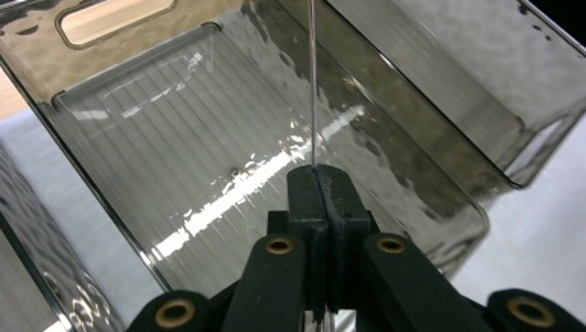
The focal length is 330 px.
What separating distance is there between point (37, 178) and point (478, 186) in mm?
291

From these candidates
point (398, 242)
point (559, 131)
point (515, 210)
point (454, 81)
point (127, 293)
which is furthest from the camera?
point (454, 81)

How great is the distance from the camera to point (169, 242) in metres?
0.217

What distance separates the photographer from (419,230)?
25.7 centimetres

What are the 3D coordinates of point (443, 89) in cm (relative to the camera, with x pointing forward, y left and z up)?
(31.7, -14.4, 7.3)

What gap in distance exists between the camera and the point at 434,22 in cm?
33.3

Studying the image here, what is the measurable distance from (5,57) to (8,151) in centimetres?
7.7

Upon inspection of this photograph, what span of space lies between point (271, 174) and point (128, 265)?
0.375 ft

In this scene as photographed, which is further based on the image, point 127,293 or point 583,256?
point 583,256

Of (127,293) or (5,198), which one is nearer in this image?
(5,198)

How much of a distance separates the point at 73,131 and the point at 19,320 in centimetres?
12.2

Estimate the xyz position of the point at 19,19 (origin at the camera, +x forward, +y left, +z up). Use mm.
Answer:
(181, 153, 82)

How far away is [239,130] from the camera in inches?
10.19

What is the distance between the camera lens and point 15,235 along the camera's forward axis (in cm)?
13.7

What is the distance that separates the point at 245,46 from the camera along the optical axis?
0.950 feet

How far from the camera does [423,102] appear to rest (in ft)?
0.681

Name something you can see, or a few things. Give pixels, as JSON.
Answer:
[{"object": "thin utensil", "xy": [312, 78]}]

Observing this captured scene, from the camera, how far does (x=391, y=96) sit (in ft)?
0.714
